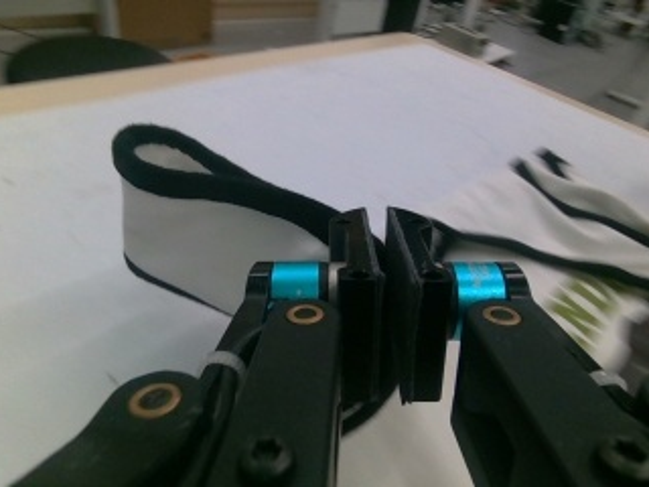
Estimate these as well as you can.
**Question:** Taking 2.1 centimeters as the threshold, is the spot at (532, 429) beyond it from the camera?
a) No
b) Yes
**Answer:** b

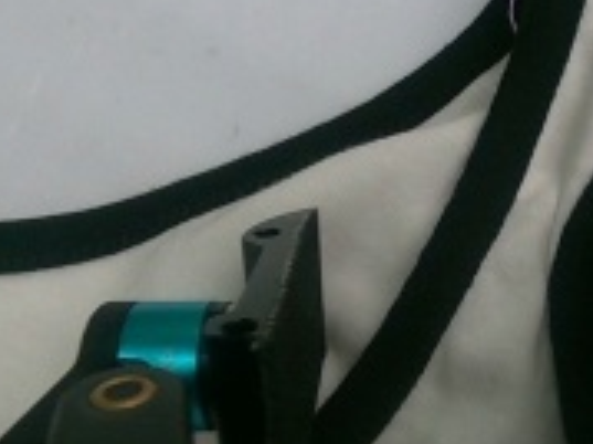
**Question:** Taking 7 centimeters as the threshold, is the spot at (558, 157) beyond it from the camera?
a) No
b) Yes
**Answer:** b

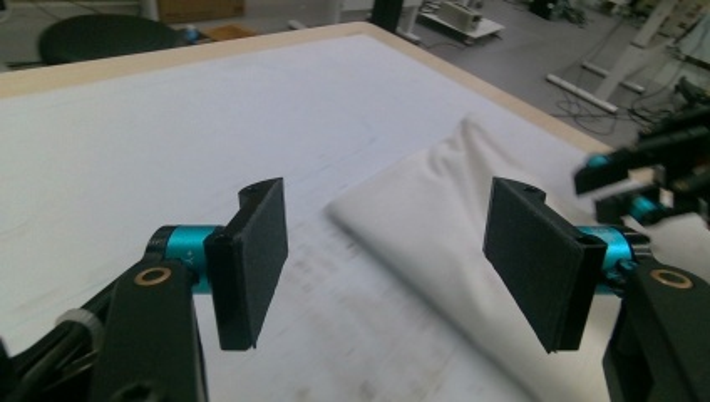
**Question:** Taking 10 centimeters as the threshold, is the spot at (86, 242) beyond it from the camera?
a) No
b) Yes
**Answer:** b

